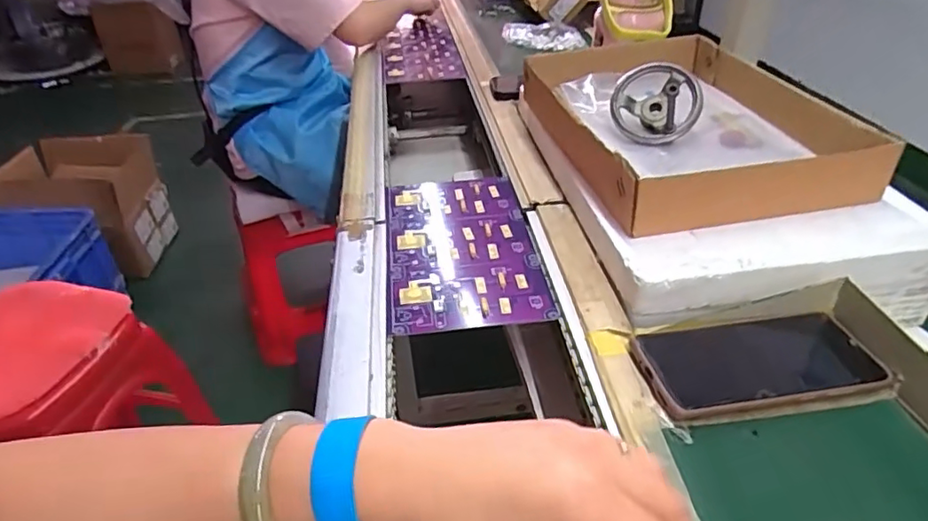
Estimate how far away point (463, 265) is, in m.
0.570
